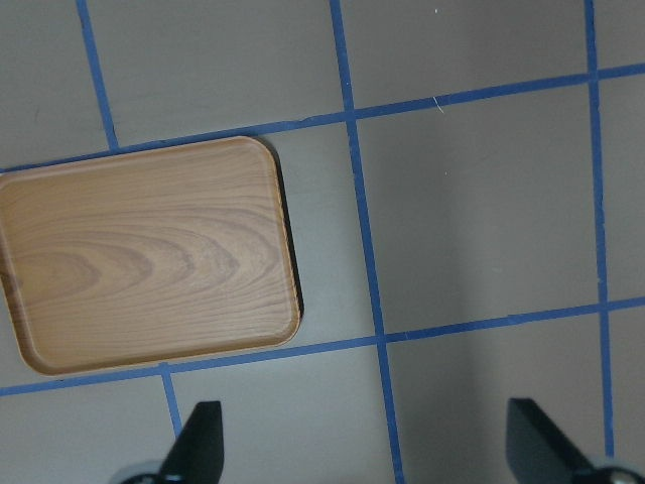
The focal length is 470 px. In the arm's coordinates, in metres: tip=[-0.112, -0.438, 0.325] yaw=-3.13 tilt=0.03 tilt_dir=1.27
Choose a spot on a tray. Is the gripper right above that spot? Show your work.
Tray: at (146, 256)
Where the gripper would land: (342, 254)
Error right in the picture ≈ -0.207 m
Error up in the picture ≈ 0.002 m
Picture right, in the arm's axes = (cos(yaw), sin(yaw)) = (cos(-3.13), sin(-3.13)) = (-1.000, -0.012)
Picture up, in the arm's axes = (-sin(yaw), cos(yaw)) = (0.012, -1.000)
Move = error right × picture right + error up × picture up = -0.207 × (-1.000, -0.012) + 0.002 × (0.012, -1.000) = (0.207, 0.000) m
Goal = tip + move = (-0.112, -0.438) + (0.207, 0.000) = (0.095, -0.438) m
Length of the move = √(0.207² + 0.000²) = 0.207 m
Lined up (within 0.02 m)? 0.207 ≥ 0.02, so no
